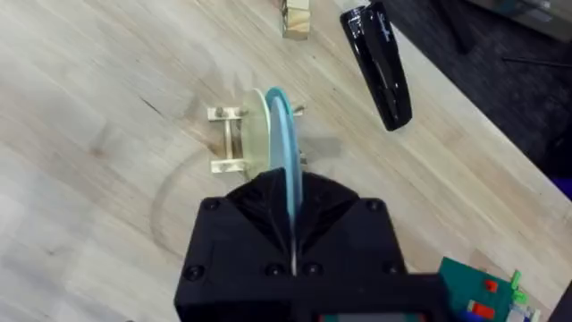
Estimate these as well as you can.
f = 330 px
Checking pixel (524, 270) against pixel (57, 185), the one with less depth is pixel (57, 185).
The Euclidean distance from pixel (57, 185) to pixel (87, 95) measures 0.113 m.
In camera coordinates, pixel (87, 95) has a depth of 0.394 m.
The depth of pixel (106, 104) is 0.399 m.
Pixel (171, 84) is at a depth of 0.417 m.
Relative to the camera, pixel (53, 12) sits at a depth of 0.383 m.
